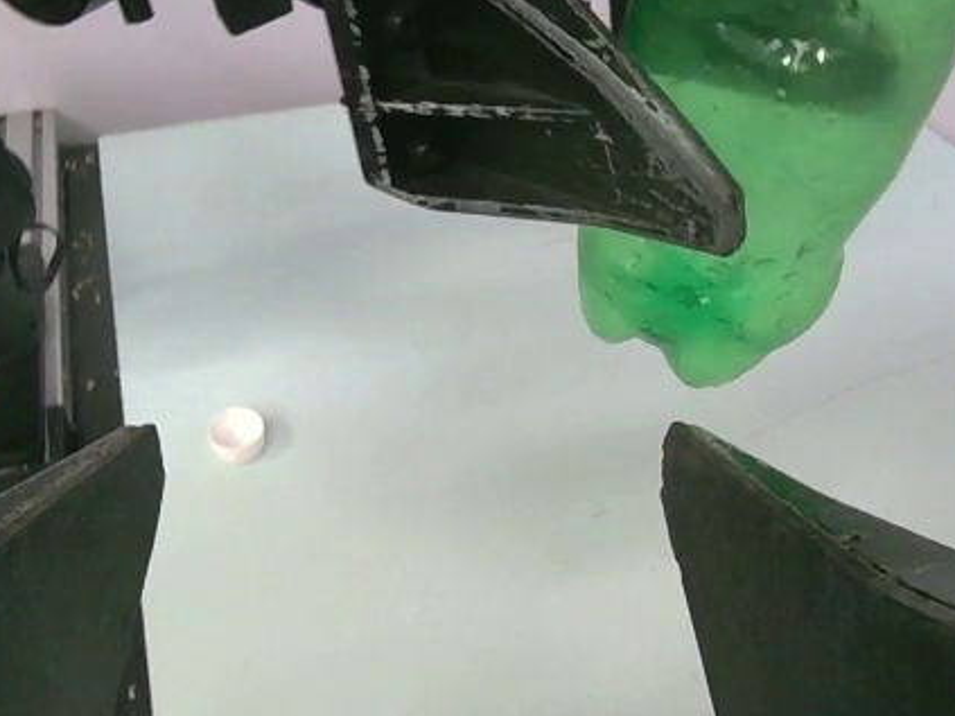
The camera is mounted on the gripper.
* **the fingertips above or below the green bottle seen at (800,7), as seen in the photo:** below
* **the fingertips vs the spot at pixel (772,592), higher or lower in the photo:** higher
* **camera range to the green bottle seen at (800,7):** 140 mm
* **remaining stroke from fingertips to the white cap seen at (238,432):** 191 mm
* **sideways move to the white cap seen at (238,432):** 98 mm left
